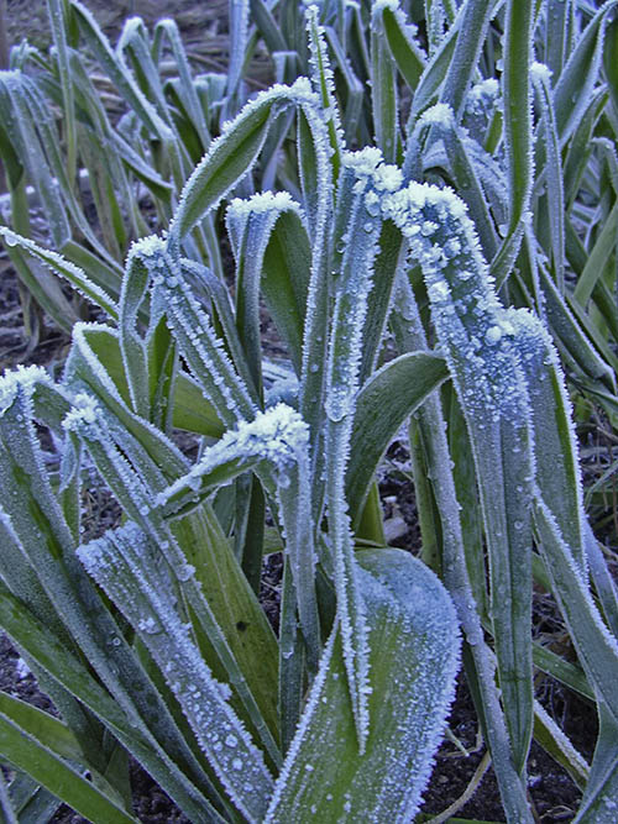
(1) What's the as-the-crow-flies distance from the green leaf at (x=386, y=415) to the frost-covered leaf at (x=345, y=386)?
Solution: 53 mm.
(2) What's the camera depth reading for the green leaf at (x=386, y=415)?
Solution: 691 mm.
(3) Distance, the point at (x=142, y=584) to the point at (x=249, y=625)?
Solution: 97 mm.
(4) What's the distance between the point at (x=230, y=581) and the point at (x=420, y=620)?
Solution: 126 mm.
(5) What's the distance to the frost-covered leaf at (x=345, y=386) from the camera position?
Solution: 644 mm.
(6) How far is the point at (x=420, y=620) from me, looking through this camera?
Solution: 670 mm.
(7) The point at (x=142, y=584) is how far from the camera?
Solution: 678 mm.
